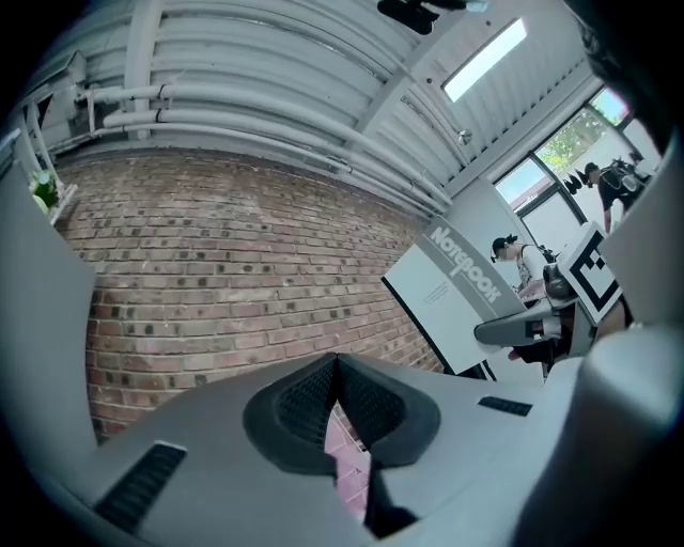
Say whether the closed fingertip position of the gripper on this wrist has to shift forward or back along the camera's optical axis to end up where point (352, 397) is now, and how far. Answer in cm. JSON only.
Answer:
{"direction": "back", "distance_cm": 2.5}

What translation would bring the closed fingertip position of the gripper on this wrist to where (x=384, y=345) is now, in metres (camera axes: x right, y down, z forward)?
(0.228, 0.336, 0.705)

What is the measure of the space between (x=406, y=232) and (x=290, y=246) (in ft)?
4.298

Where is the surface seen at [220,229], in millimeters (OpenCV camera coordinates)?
(-552, -206, 631)

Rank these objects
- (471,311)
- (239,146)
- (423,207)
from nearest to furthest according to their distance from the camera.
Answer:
(471,311)
(239,146)
(423,207)

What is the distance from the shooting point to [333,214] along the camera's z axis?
1108 mm

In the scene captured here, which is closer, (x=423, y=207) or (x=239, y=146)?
(x=239, y=146)

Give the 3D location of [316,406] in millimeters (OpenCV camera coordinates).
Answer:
(-14, 80, 81)

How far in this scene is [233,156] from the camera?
871 mm

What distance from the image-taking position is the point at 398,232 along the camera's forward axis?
151.1 cm

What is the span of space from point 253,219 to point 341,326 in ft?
2.274

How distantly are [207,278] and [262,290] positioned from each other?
22.4 centimetres

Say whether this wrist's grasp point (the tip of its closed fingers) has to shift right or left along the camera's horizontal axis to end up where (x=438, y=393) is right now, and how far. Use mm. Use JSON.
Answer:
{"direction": "right", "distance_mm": 35}

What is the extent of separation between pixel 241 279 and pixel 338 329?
0.476m

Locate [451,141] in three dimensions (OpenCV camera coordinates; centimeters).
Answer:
(141.1, -168.7, 146.5)

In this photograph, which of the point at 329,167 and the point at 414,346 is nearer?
the point at 414,346

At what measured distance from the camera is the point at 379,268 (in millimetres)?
1093

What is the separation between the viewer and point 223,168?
784 millimetres

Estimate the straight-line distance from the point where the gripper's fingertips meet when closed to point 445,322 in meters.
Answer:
0.161

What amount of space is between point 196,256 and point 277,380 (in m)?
0.728

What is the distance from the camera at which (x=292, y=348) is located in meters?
0.583

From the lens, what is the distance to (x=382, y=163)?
137.8 cm

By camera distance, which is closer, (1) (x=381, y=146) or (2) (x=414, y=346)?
(2) (x=414, y=346)

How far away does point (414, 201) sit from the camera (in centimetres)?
188.1

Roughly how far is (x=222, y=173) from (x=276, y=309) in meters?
0.895

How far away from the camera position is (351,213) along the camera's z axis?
4.014 feet

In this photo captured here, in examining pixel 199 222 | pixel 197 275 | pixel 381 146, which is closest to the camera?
pixel 197 275
